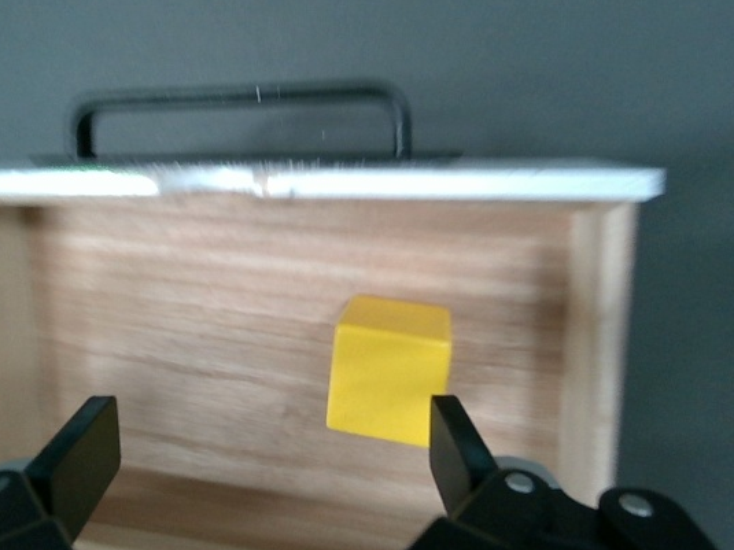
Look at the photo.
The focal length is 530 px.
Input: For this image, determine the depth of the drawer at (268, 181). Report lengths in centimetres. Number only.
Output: 19.9
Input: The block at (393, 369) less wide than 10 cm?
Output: Yes.
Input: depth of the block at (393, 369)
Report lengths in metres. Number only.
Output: 0.205
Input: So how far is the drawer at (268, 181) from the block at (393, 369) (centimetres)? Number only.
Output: 8.7
